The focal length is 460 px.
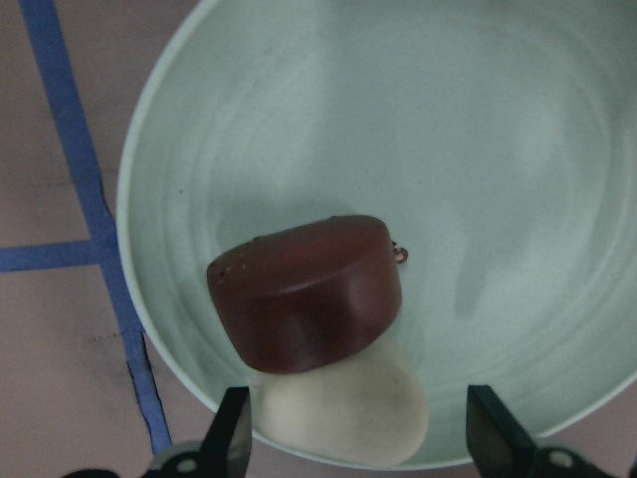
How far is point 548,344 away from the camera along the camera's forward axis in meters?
0.19

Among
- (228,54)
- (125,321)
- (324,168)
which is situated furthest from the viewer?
(125,321)

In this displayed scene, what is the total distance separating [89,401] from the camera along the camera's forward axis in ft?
0.66

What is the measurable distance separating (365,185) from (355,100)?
30mm

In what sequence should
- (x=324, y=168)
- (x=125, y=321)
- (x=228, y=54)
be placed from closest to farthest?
(x=228, y=54)
(x=324, y=168)
(x=125, y=321)

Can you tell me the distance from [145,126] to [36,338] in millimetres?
114

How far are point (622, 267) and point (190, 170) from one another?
0.535 ft

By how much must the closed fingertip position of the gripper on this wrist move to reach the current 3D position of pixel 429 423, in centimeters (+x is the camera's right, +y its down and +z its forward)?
(3.4, 2.2, 3.9)

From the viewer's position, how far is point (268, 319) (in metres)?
0.14

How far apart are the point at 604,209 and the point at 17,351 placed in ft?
0.77

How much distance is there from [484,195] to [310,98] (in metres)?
0.07

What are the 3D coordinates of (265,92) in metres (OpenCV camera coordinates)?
(-0.018, -0.046, 0.144)

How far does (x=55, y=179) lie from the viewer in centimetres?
15.7

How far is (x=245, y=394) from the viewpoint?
0.473ft

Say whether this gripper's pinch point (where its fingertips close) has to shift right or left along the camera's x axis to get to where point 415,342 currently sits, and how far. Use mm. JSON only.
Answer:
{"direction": "right", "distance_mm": 27}

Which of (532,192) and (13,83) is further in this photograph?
(532,192)

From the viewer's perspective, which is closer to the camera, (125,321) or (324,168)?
(324,168)

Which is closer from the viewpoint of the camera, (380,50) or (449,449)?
(380,50)

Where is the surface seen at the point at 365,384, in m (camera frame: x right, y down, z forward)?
(0.014, 0.049, 0.155)

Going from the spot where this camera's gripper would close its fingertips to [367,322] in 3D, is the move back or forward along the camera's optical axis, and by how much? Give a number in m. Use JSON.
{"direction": "back", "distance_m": 0.018}

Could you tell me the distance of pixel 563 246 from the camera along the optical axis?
17.6 centimetres

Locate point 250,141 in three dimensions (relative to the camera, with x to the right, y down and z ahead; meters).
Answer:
(-0.024, -0.032, 0.151)

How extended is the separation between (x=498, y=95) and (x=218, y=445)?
13.4cm

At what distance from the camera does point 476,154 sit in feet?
0.52

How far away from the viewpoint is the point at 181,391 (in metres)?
0.20

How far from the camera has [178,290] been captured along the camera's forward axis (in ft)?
0.53

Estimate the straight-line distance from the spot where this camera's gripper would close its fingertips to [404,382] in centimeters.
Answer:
1.8
